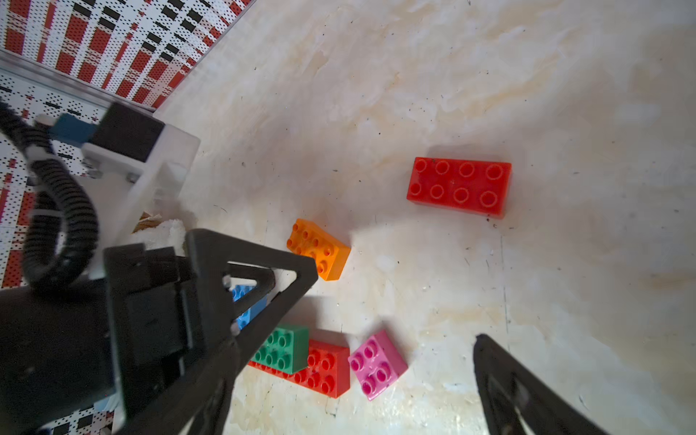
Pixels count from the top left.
Question: how much sideways and how much vertical for the gripper to target the green lego brick at pixel x=281, y=354
Round it.
Answer: 2 inches to the left; 4 inches down.

Question: Is the orange lego brick at pixel x=310, y=242 to the gripper's left or to its right?
Answer: Left.

Question: my fingertips and the pink square brick at pixel x=378, y=366, less than 2.6 inches apart? Yes or no?
Answer: No.

